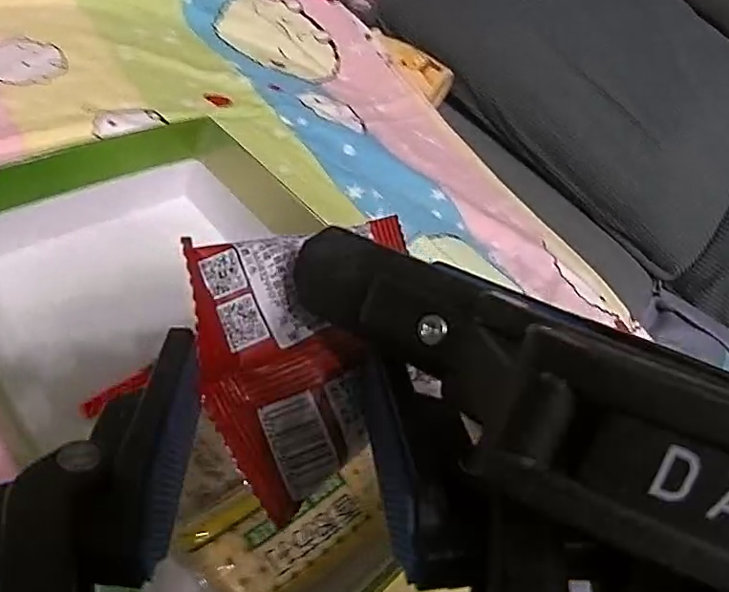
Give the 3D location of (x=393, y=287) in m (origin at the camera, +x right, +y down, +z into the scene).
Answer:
(0.005, -0.001, 0.104)

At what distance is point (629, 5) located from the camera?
2.325 feet

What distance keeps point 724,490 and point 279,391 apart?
93 millimetres

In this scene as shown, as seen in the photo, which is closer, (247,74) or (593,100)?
(247,74)

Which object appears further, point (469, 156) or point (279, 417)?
point (469, 156)

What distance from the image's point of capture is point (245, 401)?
12.1cm

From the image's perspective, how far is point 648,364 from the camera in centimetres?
5.5

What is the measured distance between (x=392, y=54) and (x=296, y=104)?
22.9 cm

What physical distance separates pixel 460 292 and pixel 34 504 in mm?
71

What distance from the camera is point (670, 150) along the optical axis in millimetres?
686

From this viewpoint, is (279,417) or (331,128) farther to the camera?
(331,128)

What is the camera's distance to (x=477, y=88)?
74.1cm

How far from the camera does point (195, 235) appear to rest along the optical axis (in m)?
0.381

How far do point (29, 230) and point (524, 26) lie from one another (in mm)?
667

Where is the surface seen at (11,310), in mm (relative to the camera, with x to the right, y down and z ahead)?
(-192, 14, 282)

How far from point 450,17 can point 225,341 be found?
2.377 ft

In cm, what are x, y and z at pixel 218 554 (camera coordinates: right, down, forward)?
(-5.9, 11.4, 23.1)

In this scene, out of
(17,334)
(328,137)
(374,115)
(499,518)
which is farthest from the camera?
(374,115)

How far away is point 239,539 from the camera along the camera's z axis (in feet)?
0.782

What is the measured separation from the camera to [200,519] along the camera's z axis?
23.8cm

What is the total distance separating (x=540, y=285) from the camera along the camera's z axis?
0.555 meters

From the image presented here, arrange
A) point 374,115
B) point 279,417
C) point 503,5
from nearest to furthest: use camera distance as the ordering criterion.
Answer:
point 279,417
point 374,115
point 503,5
